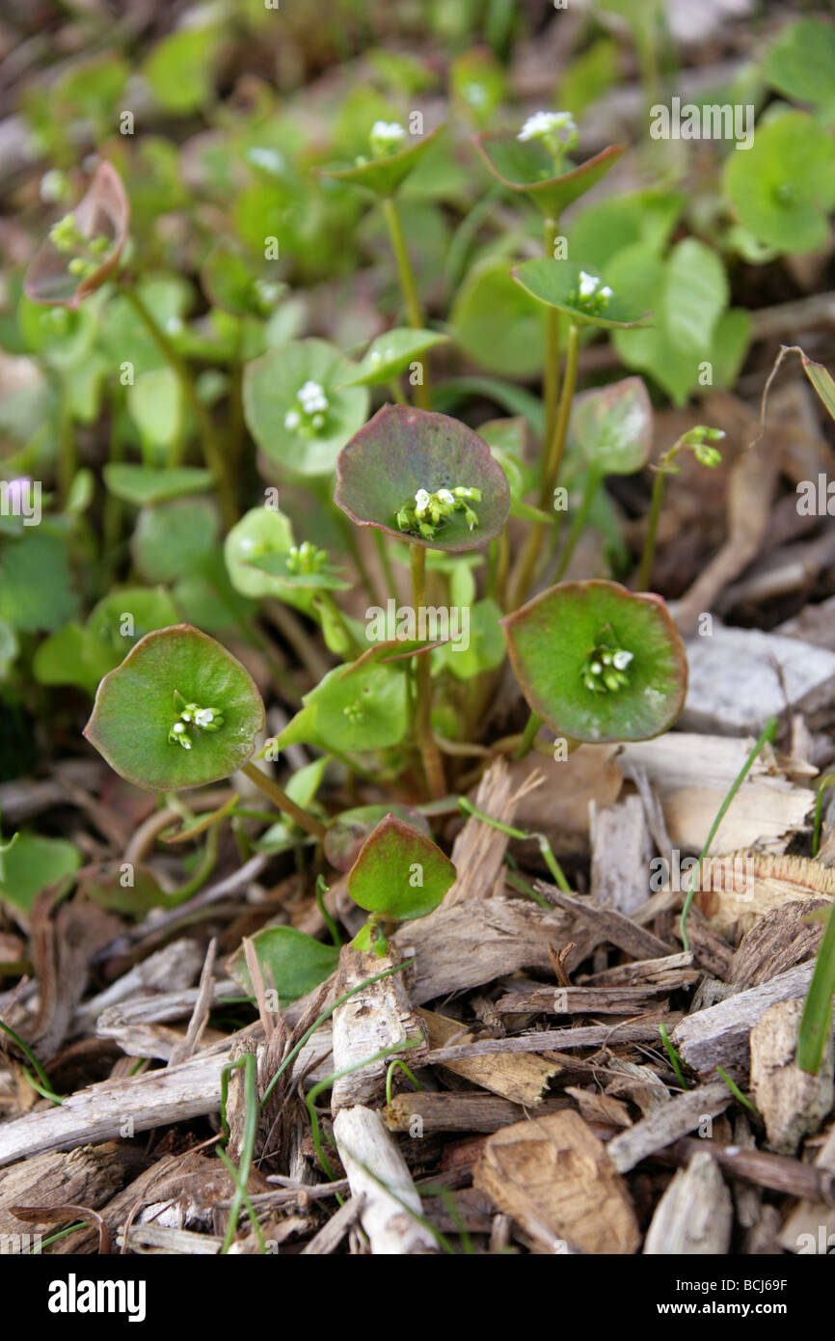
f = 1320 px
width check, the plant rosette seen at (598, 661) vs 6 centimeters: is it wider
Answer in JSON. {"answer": false}
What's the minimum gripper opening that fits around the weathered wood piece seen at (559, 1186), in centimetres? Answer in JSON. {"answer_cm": 1.8}
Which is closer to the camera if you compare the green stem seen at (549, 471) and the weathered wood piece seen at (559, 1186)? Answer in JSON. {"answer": "weathered wood piece"}
